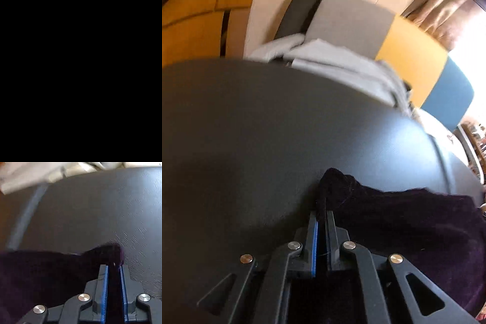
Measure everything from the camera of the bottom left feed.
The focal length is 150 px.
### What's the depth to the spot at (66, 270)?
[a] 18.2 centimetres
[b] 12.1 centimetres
a

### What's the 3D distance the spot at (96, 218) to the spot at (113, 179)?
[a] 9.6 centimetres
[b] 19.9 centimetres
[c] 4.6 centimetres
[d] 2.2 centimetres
a

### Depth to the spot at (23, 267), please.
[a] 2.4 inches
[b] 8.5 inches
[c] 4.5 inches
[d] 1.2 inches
b

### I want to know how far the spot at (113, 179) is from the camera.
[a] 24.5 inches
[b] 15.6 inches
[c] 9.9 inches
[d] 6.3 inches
c

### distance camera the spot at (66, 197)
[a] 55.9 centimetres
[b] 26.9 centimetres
b

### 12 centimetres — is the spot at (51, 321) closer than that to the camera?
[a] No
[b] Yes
b

